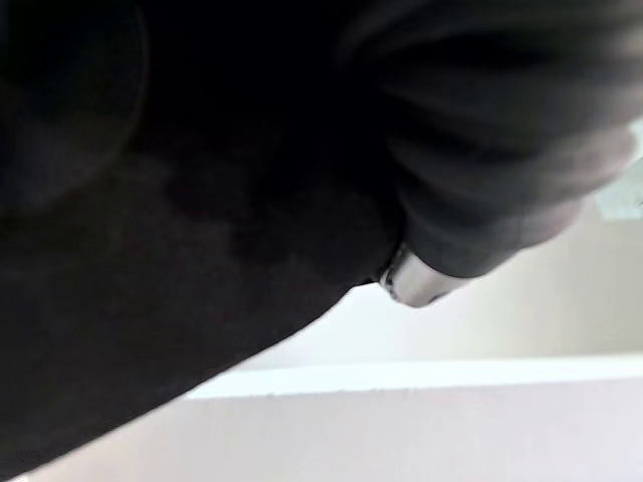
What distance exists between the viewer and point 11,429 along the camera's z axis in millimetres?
67

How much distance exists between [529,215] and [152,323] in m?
0.091

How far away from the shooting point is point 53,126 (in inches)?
2.47

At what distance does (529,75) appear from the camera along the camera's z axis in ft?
0.152

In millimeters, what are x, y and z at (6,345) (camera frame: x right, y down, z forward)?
(-67, 20, 62)

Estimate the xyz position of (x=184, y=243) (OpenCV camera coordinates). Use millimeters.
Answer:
(-35, -2, 73)

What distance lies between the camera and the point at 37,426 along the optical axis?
0.228 feet

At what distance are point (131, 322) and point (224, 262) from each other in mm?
25

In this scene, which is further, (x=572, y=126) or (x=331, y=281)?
(x=331, y=281)

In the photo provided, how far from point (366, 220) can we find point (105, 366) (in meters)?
0.074

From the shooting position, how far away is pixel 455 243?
0.076 meters

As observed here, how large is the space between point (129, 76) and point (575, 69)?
3.24 inches

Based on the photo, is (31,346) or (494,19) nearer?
(494,19)

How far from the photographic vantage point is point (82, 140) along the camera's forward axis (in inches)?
2.57

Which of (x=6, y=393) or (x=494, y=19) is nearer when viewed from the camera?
(x=494, y=19)

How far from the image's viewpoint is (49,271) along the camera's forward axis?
0.064 metres

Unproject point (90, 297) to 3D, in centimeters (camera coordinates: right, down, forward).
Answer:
(-5.3, 1.0, 6.8)

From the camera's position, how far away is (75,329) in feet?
0.221

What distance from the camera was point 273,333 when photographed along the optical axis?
8.8cm

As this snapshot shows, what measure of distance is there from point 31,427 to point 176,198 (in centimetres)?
6.2
